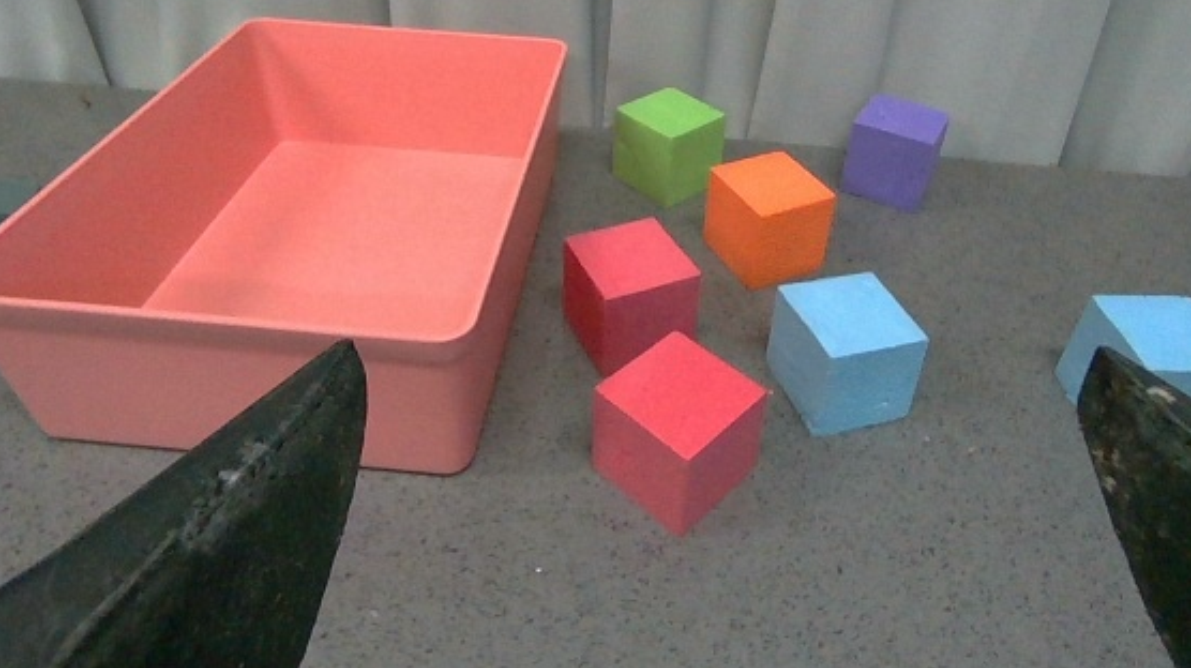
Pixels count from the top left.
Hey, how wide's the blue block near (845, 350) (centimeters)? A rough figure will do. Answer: 9 centimeters.
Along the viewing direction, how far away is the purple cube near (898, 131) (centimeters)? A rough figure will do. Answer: 63 centimeters.
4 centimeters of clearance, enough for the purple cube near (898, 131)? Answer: No.
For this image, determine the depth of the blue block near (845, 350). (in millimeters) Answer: 431 millimeters.
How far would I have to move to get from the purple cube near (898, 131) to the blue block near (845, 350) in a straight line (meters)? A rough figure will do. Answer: 0.25 meters.
